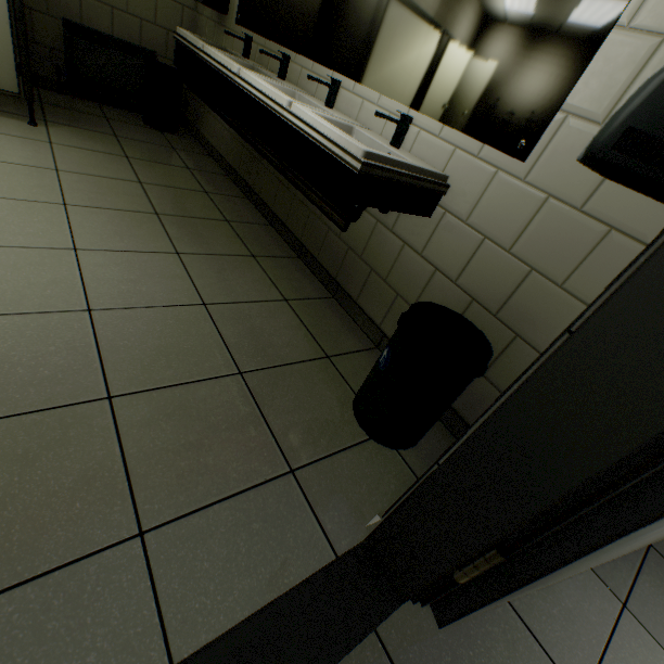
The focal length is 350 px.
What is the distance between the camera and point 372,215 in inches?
80.7

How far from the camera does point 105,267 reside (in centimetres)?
176

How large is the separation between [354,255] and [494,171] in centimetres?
93

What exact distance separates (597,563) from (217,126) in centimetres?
433

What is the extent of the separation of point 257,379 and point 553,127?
155cm

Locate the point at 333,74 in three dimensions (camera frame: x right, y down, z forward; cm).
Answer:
(1, -162, 218)

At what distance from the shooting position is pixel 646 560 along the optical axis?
1.60m

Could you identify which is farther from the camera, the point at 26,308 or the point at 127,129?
the point at 127,129

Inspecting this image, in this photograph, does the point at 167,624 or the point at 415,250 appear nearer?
the point at 167,624

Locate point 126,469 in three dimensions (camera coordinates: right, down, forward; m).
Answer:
(-0.64, 0.43, 1.08)

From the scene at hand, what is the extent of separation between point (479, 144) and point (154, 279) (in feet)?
5.59

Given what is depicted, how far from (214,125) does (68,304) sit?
9.70 feet

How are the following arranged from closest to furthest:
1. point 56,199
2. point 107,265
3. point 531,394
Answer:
point 531,394, point 107,265, point 56,199

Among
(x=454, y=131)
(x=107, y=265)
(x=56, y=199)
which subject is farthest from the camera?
(x=56, y=199)

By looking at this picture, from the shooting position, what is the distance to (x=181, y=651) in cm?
83

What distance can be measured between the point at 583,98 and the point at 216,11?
3.40m

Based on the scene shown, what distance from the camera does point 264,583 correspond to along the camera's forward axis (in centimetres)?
99

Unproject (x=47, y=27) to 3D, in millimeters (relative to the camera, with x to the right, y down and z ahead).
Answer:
(-2626, -2802, 3178)

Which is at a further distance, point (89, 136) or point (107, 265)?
point (89, 136)

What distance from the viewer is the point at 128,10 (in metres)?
3.38

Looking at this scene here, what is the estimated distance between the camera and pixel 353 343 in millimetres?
2052

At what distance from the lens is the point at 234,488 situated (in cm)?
116

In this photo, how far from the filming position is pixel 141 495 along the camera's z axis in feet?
3.43
